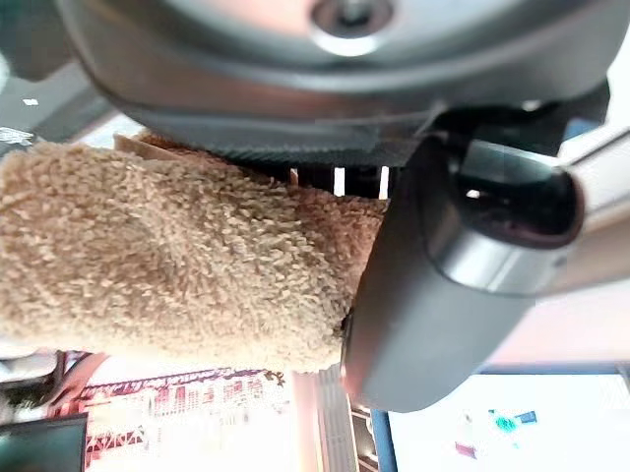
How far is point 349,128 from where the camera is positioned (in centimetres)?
5.9

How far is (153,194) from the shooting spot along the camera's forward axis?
84mm

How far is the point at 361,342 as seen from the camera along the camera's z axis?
0.08 meters

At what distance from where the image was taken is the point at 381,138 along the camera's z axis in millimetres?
61

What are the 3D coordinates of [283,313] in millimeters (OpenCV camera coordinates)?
(-14, 19, 88)

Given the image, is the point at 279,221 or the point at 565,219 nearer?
the point at 565,219

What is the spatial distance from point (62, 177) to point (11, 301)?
3.7 cm

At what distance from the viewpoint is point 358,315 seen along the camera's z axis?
81mm

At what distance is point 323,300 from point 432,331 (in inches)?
1.36

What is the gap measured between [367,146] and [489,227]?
3.0cm

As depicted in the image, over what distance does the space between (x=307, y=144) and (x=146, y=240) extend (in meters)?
0.06

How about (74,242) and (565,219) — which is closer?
(565,219)

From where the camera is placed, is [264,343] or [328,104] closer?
[328,104]

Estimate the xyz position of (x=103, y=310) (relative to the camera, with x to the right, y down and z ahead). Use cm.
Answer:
(-6.5, 1.8, 8.6)

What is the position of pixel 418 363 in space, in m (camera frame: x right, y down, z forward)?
(0.022, 0.029, 0.075)

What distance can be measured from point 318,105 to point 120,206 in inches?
2.67

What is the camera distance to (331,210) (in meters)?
0.09

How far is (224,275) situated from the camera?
0.275 ft

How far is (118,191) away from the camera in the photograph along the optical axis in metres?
0.09

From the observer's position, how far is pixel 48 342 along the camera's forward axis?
0.313 ft
